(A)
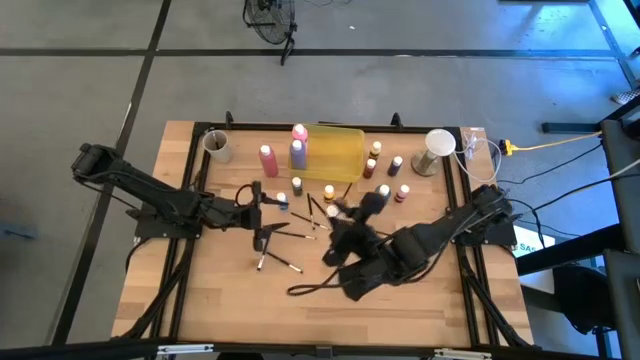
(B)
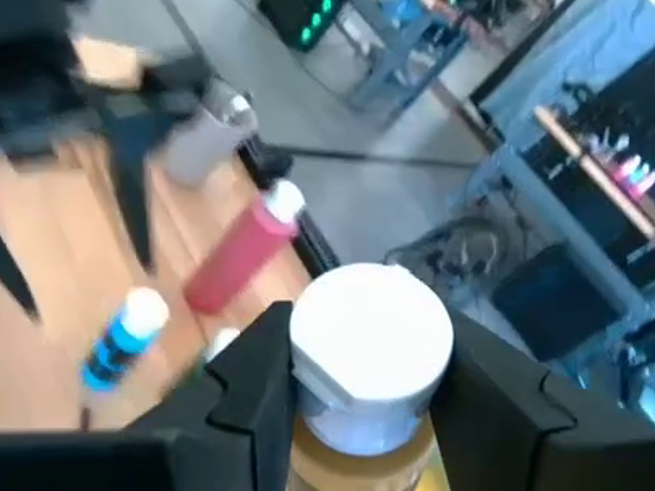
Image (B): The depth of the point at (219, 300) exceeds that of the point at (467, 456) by 43.4 cm.
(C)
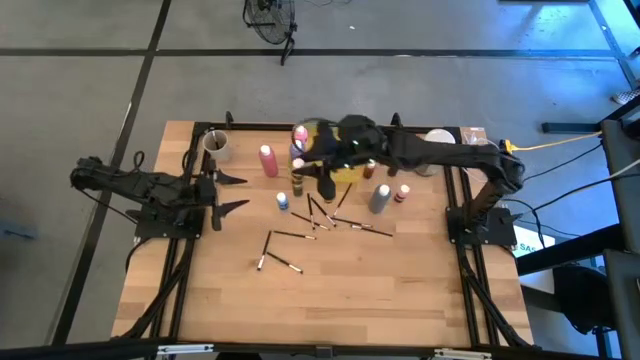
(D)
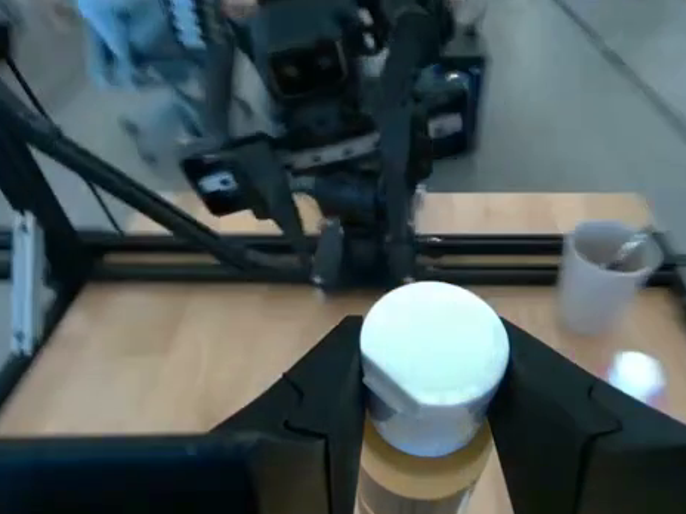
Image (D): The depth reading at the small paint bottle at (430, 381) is 8.3 cm.
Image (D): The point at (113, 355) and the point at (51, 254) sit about 15.0 cm from each other.
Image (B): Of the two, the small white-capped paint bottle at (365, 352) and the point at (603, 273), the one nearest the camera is the small white-capped paint bottle at (365, 352).
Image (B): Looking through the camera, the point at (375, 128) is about 353.0 cm away.
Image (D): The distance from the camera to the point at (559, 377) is 7.2 cm.
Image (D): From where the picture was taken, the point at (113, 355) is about 53.6 cm away.
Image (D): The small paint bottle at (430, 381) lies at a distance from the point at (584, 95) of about 317.7 cm.
